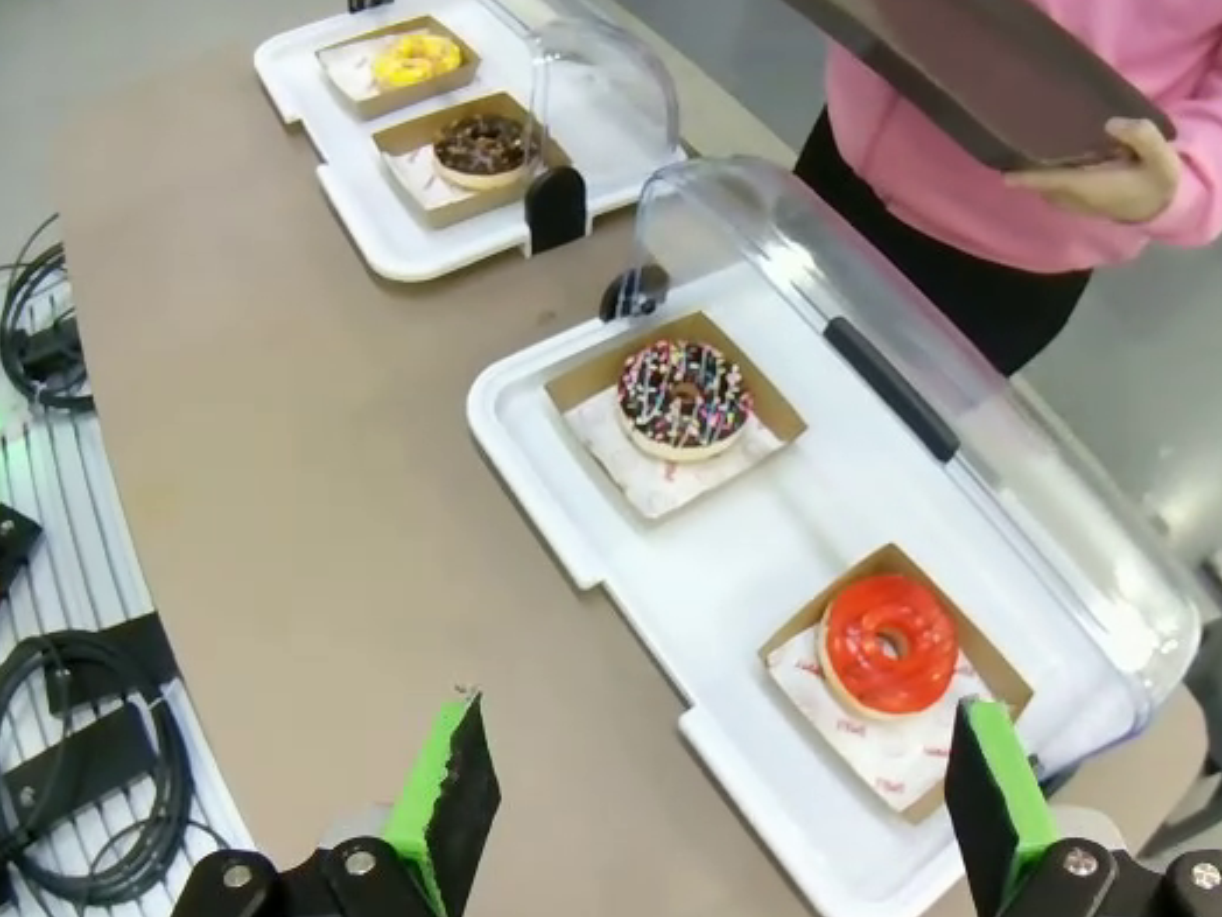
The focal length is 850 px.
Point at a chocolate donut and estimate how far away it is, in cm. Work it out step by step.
Location: (684, 397)
Opposite edges: (619, 401), (752, 401)
Span in the image = 752 − 619 = 133 px
Real span ≈ 9.3 cm
Depth = focal length × real span / span in the image = 850 × 9.3 / 133 = 59.4 cm
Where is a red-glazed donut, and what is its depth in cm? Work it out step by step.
Location: (892, 649)
Opposite edges: (888, 575), (888, 717)
Span in the image = 717 − 575 = 142 px
Real span ≈ 9.2 cm
Depth = focal length × real span / span in the image = 850 × 9.2 / 142 = 55.1 cm
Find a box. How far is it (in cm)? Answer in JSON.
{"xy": [880, 563], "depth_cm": 55.2}
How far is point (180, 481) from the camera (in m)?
0.526
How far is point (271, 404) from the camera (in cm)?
57.0
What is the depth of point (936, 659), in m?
0.512
